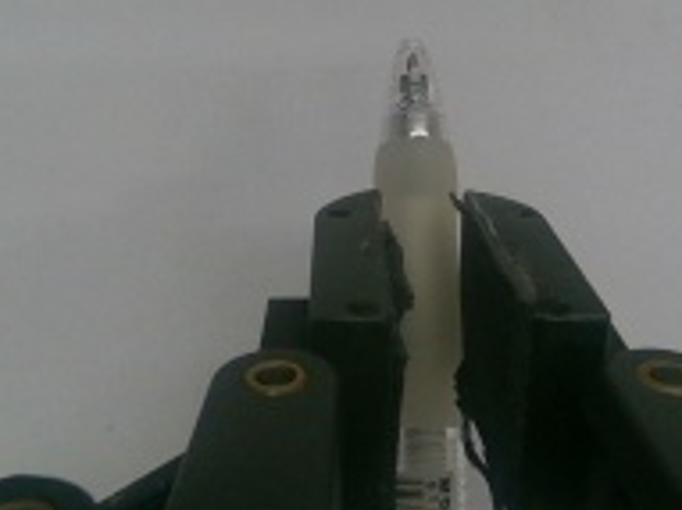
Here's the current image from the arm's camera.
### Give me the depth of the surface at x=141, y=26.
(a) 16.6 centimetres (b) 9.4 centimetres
a

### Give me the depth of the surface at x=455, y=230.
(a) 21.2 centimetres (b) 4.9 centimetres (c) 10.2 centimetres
c

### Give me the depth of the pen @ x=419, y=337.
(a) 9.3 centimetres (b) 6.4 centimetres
a

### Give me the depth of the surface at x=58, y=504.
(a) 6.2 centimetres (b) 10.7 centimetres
a

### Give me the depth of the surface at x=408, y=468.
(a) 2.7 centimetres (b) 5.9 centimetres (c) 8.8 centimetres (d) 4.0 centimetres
c

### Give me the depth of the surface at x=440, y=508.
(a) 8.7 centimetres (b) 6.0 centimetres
a

